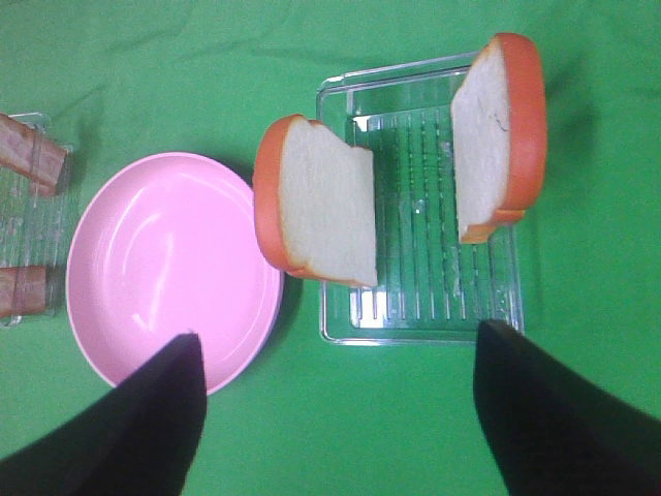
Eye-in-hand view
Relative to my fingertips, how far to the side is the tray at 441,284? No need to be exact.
9 centimetres right or so.
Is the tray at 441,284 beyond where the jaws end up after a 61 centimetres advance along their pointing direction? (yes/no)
No.
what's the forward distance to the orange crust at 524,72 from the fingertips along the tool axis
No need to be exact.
The orange crust at 524,72 is 17 centimetres ahead.
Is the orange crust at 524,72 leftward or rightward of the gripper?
From what I can see, right.
